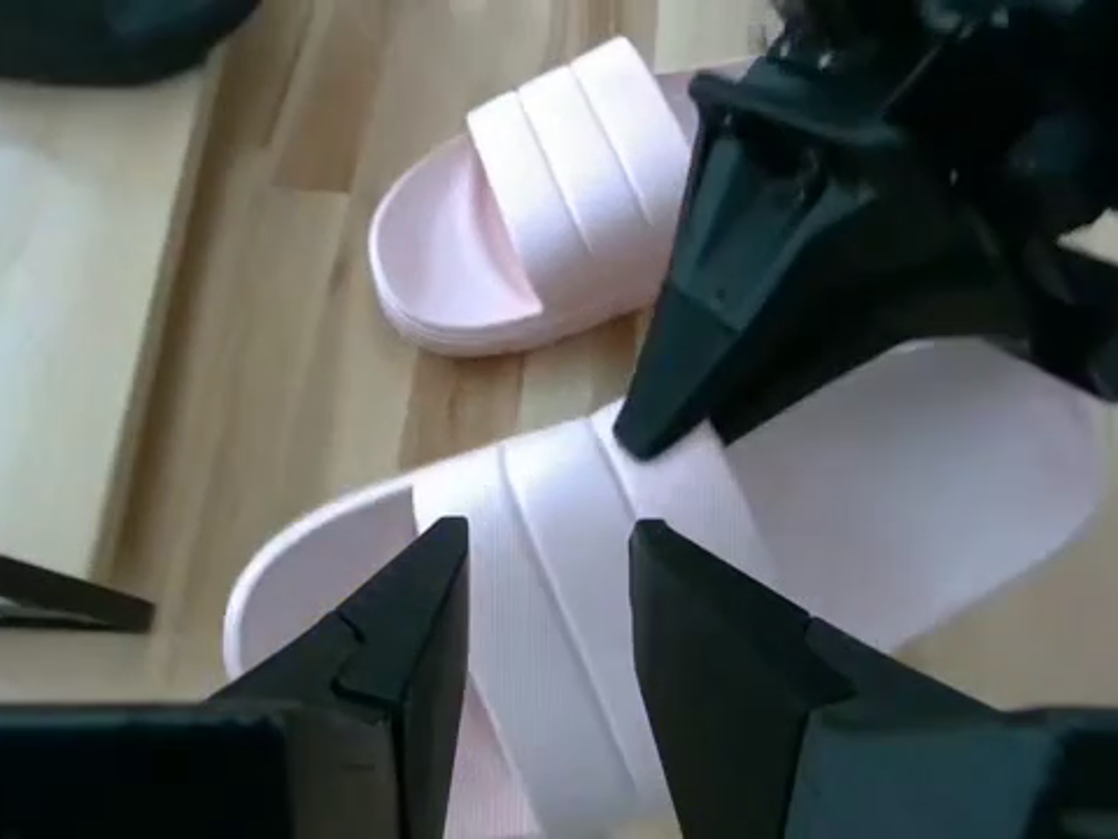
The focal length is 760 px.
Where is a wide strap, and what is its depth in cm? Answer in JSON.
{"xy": [576, 138], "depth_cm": 28.2}
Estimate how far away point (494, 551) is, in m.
0.128
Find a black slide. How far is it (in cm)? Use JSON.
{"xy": [54, 43], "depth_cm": 29.7}
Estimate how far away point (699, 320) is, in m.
0.139
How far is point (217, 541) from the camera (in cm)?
28.9
